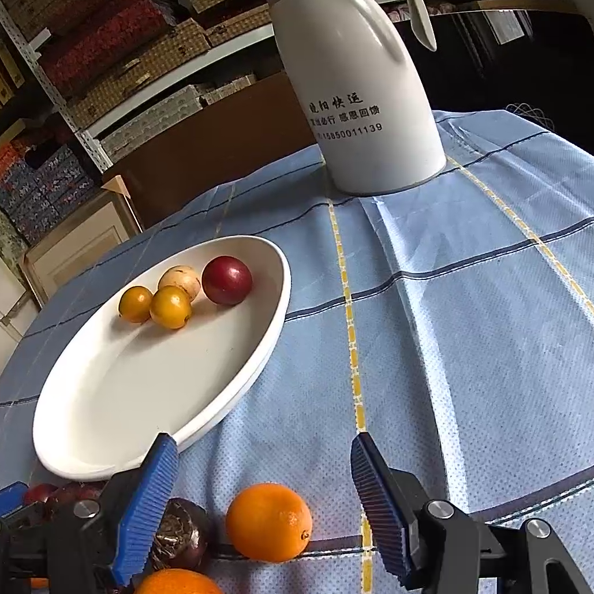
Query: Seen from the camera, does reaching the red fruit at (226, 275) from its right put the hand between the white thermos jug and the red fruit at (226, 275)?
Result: yes
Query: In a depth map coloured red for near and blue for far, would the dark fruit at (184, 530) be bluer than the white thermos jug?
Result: no
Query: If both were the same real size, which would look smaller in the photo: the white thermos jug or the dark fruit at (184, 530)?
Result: the white thermos jug
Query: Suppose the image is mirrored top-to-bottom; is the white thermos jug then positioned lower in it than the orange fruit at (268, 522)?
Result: yes
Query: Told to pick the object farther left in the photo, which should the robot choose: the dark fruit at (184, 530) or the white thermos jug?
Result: the dark fruit
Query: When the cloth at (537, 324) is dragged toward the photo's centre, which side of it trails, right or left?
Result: right
